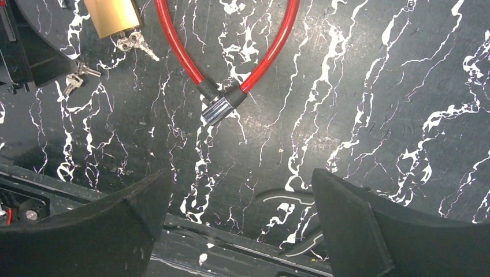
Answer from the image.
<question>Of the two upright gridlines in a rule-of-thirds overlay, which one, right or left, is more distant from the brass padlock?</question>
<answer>right</answer>
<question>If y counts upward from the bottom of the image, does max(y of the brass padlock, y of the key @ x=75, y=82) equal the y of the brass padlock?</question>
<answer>yes</answer>
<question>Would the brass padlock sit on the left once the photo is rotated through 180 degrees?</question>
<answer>no</answer>
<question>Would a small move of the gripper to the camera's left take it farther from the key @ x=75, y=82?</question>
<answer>no</answer>
